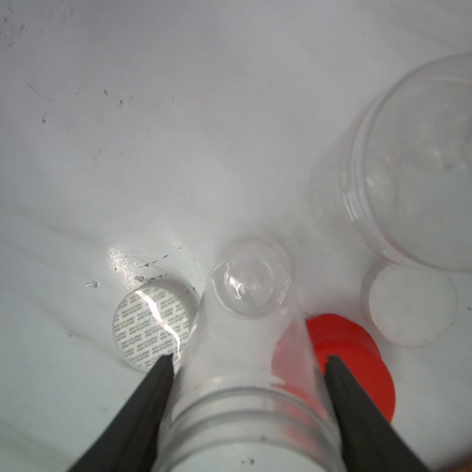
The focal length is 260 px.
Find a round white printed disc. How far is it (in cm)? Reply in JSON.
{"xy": [151, 318], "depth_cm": 18.2}
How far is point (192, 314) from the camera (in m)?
0.18
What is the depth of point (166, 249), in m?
0.18
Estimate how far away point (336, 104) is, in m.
0.17
